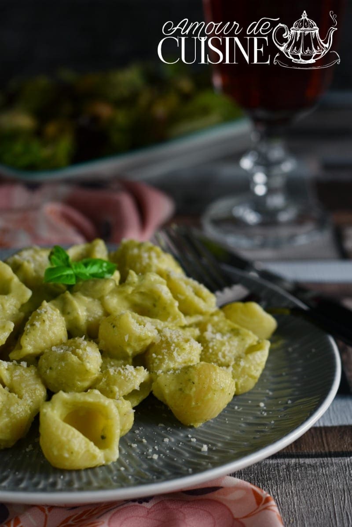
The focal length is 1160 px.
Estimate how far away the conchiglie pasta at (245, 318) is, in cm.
48.9
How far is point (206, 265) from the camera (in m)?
0.540
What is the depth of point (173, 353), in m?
0.440
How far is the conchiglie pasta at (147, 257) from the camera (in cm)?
49.0
